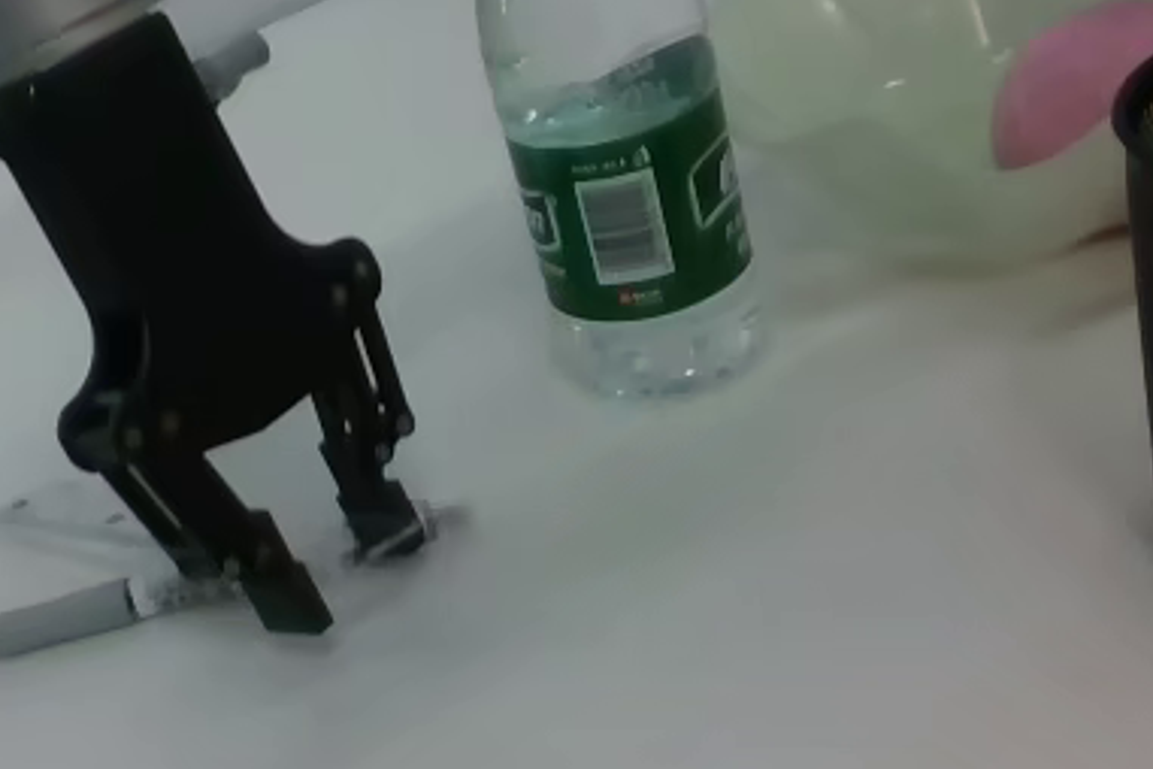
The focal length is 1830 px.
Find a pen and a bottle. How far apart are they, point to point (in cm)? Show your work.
Pen: pixel (65, 619), depth ≈ 49.3 cm
Bottle: pixel (621, 107), depth ≈ 47.4 cm
Difference across the image ≈ 20.0 cm
Depth difference = 49.3 - 47.4 = 1.9 cm
Straight-line distance = sqrt(difference across the image^2 + depth difference^2) = sqrt(20.0^2 + 1.9^2) = 20.1 cm
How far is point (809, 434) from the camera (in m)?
0.483
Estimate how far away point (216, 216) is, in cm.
39.9
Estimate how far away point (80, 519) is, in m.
0.554
